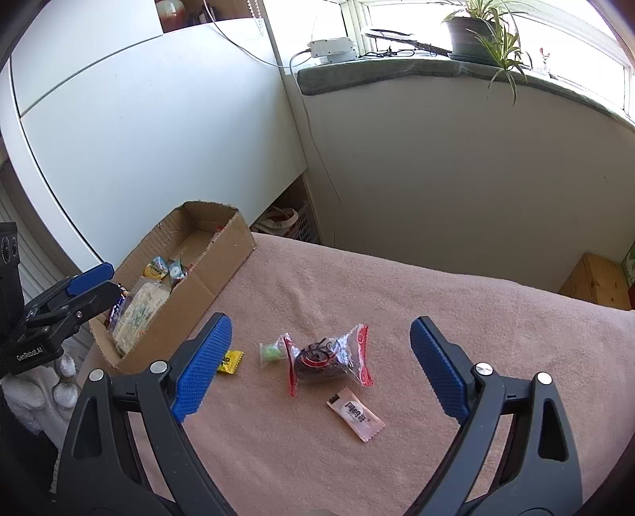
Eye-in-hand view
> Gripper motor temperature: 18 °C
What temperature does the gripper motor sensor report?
18 °C
> Work out whether the pink sachet at <356, 413> or the green candy at <270, 353> is the more distant one. Use a full sentence.
Checking the pink sachet at <356, 413> against the green candy at <270, 353>, the farther from the camera turns out to be the green candy.
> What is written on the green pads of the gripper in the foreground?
The pads are blue, with no visible writing.
> Depth to the surface at <501, 134>, please. Use cm. A rough figure will do. Use a full sentence.
The surface at <501, 134> sits 39cm from the camera.
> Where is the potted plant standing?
The potted plant is on the windowsill.
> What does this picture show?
A robot gripper with blue pads reaches over a pink cloth holding several wrapped sweets, with an open cardboard box to the left and a potted plant on a windowsill behind.
